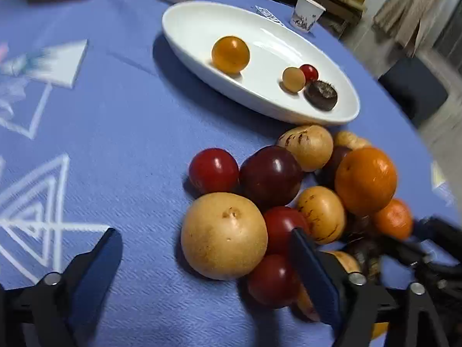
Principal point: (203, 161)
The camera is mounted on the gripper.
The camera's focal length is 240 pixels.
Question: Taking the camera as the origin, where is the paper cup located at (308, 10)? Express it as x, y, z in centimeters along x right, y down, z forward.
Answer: (23.9, -36.2, 42.7)

